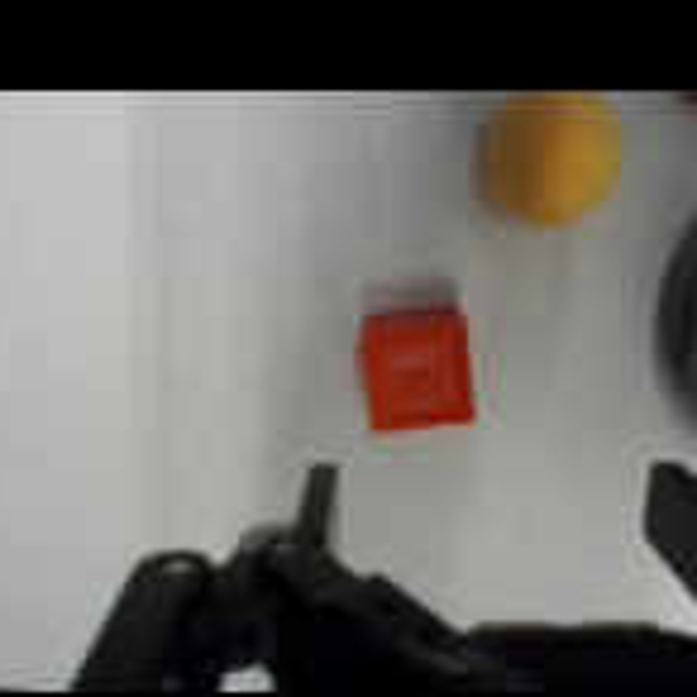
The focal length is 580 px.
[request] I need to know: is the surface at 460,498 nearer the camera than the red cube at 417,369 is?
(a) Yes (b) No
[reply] b
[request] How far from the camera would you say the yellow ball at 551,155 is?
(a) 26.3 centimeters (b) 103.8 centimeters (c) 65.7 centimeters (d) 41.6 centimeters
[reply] a
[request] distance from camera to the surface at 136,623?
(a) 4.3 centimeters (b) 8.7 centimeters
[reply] b
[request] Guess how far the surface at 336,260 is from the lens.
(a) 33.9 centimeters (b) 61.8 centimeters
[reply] a
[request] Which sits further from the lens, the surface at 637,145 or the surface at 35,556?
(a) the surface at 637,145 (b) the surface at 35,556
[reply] b
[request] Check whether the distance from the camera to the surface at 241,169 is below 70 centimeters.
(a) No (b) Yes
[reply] b
